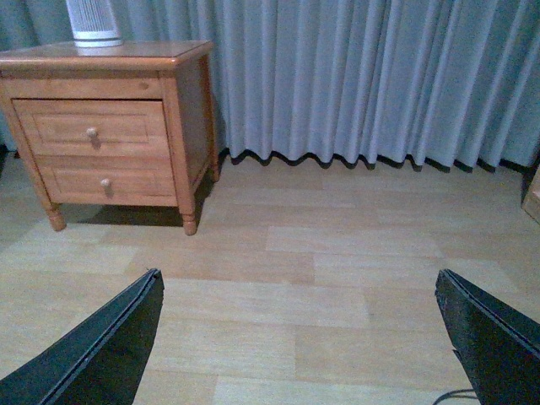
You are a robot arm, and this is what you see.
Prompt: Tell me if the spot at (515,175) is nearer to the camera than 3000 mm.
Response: yes

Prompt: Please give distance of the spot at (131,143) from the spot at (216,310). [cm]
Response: The distance is about 47.8 cm.

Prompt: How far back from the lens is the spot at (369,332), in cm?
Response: The camera is 73.0 cm from the spot at (369,332).

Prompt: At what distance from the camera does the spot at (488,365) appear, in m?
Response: Around 0.081 m.

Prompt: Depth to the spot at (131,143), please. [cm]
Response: Estimated at 87.0 cm.

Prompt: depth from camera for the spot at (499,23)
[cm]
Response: 100.9 cm.

